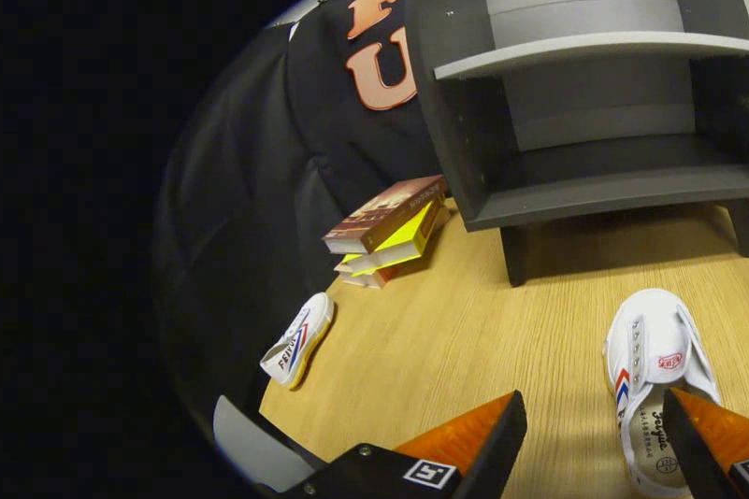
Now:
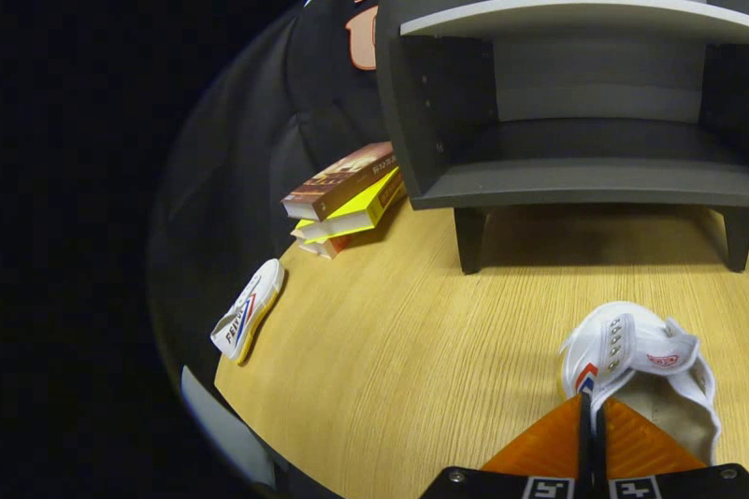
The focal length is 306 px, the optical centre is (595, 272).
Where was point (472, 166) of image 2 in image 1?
[509, 192]
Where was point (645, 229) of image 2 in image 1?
[664, 232]
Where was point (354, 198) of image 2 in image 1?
[398, 231]
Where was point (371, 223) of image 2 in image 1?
[418, 252]
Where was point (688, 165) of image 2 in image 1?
[690, 171]
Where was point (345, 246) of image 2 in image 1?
[393, 275]
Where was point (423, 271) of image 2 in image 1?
[473, 288]
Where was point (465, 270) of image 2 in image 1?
[512, 283]
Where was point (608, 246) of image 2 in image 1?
[633, 247]
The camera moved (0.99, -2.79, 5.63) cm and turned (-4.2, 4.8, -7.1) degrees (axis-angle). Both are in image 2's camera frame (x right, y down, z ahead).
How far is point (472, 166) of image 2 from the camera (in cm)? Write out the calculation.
In image 1: (509, 192)
Lens distortion: too large to triangulate
Depth by eye ~ 29.8 cm
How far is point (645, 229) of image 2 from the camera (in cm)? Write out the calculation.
In image 1: (664, 232)
Lens distortion: too large to triangulate
Depth by eye ~ 42.8 cm
